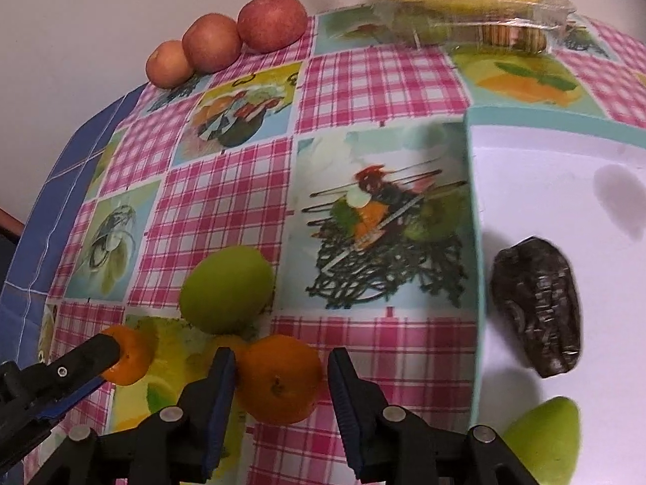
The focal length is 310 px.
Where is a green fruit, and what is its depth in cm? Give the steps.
Pixel: (231, 284)
Edge pixels: (193, 324), (262, 255)
Span in the image = sqrt((262 - 193)^2 + (324 - 255)^2) = 98 px
Physical span ≈ 4.7 cm
Distance = focal length * physical span / span in the image = 310 * 4.7 / 98 = 14.9 cm
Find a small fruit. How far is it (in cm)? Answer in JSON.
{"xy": [273, 21], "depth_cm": 23.4}
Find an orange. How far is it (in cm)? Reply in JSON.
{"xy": [279, 387], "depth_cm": 11.0}
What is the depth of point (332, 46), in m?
0.238
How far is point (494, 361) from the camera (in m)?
0.103
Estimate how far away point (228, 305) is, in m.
0.138
